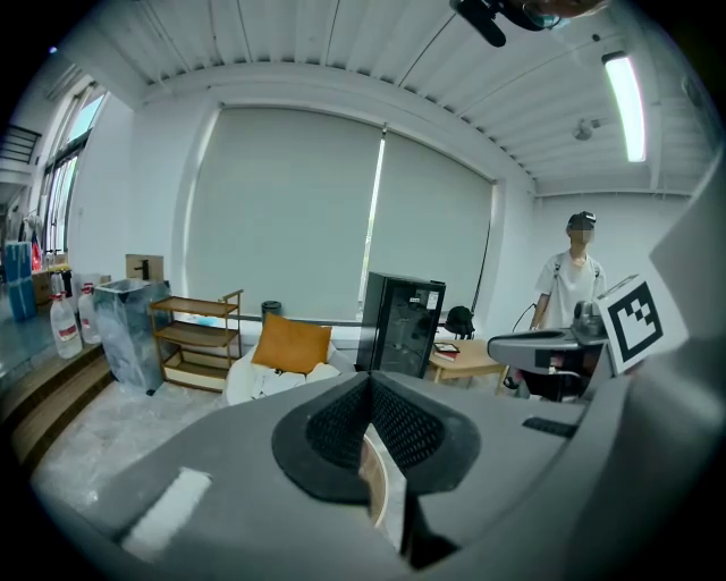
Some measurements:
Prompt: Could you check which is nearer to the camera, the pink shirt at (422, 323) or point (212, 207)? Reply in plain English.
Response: This photo doesn't show any pink shirt.

